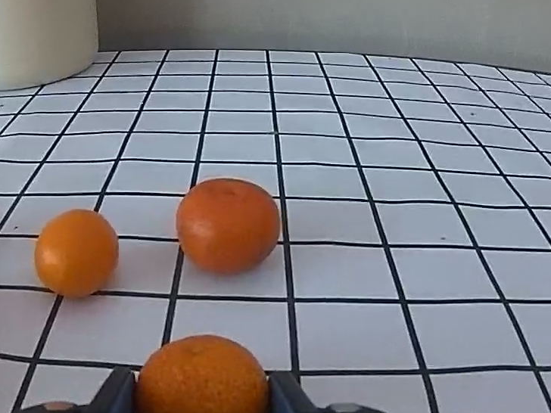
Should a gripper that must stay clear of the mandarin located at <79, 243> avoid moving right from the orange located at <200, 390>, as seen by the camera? No.
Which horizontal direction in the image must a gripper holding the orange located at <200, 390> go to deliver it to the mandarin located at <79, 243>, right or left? Left.
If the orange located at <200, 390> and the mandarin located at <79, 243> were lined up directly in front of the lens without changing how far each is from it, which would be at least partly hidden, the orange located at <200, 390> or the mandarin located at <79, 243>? The mandarin.
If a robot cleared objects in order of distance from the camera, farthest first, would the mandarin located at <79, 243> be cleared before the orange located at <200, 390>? Yes.
